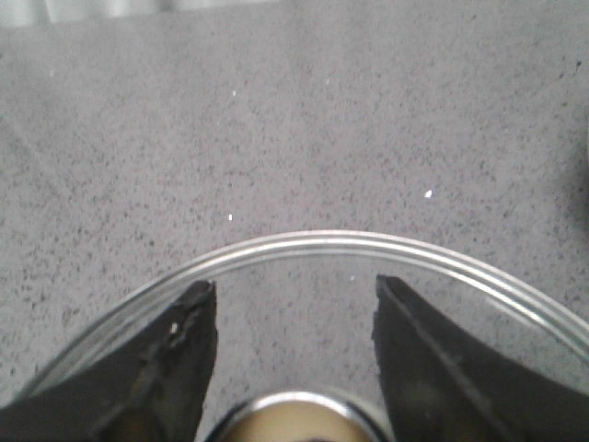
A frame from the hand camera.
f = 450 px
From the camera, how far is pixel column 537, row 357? 0.175 m
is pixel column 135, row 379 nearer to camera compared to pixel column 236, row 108 Yes
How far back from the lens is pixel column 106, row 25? 0.529 m
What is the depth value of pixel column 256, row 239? 0.239 m
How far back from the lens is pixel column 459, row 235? 0.227 m
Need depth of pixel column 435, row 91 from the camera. 0.340 m
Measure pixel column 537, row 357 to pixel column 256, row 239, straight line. 0.136 m
